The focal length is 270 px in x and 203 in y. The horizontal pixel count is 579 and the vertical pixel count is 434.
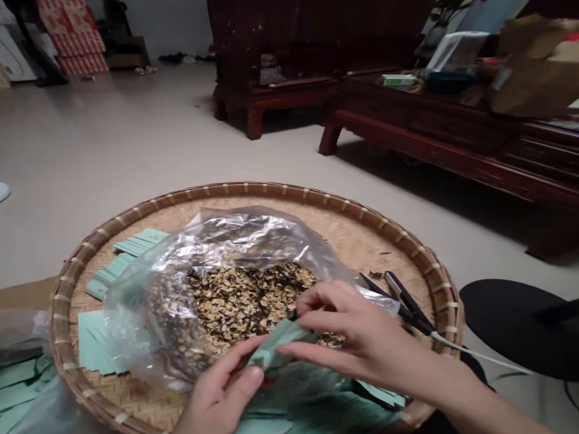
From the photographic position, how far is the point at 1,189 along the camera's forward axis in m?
1.267

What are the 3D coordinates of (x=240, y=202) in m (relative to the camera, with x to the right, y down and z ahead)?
(-0.136, -0.051, 0.729)

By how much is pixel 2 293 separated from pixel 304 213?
28.88 inches

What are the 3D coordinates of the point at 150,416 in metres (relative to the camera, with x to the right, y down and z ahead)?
(-0.176, 0.341, 0.288)

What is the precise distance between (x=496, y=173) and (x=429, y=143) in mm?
323

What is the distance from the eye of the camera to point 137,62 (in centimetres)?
387.4

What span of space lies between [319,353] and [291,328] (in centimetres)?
3.2

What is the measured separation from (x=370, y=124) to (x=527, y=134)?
59.6 centimetres

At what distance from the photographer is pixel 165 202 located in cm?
65.2

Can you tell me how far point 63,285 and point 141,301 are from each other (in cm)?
23.3

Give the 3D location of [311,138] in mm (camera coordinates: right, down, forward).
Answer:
(137, -753, 2107)

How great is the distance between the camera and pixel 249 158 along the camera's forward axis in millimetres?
1943

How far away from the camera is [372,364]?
0.663 feet

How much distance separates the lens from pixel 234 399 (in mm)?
209

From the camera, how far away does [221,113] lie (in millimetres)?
2377

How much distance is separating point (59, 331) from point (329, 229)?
23.54 inches

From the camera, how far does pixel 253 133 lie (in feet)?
6.633

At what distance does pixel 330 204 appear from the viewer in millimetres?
707
